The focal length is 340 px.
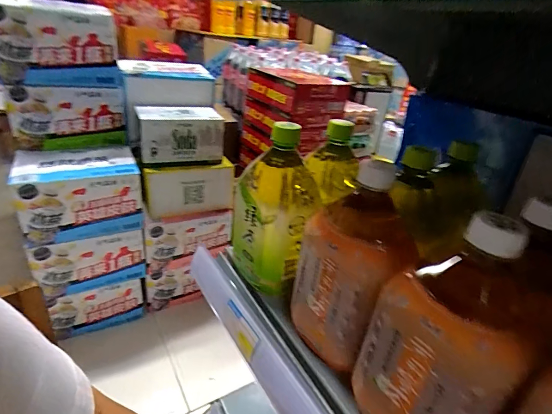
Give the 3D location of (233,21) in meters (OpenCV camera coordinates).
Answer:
(-0.298, -1.296, 2.393)

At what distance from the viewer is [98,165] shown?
113.4cm

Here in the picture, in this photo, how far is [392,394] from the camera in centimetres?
25.7

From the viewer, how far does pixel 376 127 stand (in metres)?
1.710

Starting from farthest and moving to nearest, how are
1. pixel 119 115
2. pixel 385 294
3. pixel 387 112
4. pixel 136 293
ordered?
1. pixel 387 112
2. pixel 136 293
3. pixel 119 115
4. pixel 385 294

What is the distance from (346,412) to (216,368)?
109.6 cm

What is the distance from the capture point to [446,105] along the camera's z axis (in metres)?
0.556

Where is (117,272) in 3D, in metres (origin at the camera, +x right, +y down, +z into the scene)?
(-0.604, 0.248, 1.297)

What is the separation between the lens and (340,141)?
42.4 cm

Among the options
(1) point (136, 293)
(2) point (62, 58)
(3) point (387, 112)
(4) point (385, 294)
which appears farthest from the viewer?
(3) point (387, 112)

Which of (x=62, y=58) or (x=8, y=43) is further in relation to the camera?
(x=62, y=58)

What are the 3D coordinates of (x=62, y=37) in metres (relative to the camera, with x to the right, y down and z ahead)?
(-0.651, -0.516, 1.039)

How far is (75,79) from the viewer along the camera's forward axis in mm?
1115

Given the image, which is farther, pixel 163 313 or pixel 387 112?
pixel 387 112

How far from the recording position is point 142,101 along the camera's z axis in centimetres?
131.9

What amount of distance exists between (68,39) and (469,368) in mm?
1286

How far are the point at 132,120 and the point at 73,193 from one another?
347mm

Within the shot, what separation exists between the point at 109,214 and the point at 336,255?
1.061m

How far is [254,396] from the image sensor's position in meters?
0.737

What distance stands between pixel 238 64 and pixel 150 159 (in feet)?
2.798

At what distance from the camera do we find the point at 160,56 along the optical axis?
1.604m

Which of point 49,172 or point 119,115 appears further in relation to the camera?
point 119,115

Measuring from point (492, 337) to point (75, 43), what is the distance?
4.244 feet
